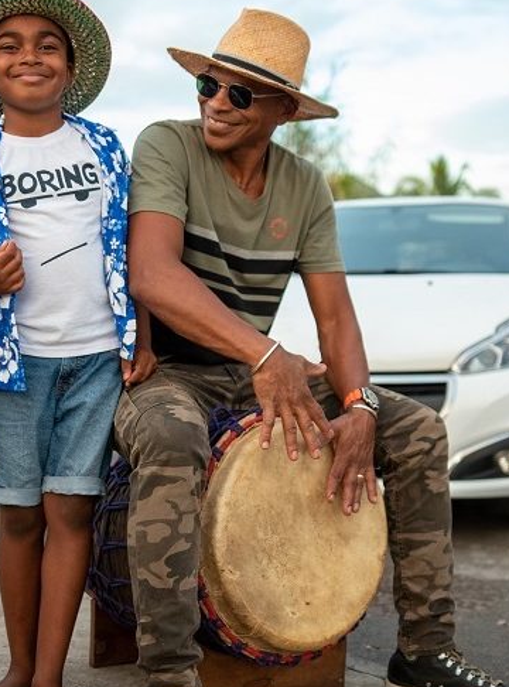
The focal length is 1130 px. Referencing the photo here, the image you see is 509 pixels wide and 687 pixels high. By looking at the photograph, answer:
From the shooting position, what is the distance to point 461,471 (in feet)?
16.9

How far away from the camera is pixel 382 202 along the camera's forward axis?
689 cm

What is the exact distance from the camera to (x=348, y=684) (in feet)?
11.1

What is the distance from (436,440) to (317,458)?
1.34 feet

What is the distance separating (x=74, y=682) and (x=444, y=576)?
3.72 ft

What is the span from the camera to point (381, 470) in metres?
3.35

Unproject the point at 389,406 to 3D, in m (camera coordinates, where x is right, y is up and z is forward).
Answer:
(0.39, -0.18, 3.32)

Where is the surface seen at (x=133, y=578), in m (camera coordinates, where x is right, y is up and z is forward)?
(-0.30, -0.58, 2.78)

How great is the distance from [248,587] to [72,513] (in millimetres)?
500

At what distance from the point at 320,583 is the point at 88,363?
858 millimetres

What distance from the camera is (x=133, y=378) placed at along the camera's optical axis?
3044mm

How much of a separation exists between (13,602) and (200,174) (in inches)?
51.4

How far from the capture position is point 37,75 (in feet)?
9.77

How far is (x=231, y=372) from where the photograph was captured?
3328mm

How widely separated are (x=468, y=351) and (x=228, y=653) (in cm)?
256

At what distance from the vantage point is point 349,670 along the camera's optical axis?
3.52m

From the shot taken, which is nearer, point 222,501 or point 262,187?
point 222,501

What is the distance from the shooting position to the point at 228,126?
3.27 m

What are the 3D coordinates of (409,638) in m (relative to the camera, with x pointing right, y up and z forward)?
(0.45, -0.86, 3.29)

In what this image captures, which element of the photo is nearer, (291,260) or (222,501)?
(222,501)
